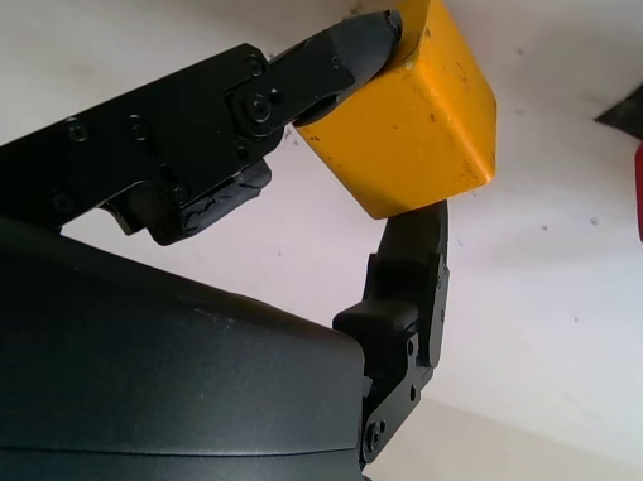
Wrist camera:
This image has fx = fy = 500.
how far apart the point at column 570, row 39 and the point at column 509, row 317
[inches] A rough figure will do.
Roughly 10 inches.
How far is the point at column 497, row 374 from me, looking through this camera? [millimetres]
Roughly 486 millimetres.
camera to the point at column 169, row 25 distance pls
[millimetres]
Roughly 206 millimetres.
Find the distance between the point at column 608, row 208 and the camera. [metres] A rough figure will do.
Roughly 0.23 metres.
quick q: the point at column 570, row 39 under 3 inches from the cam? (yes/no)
No.
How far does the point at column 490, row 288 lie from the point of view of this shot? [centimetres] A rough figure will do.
Roughly 34 centimetres.
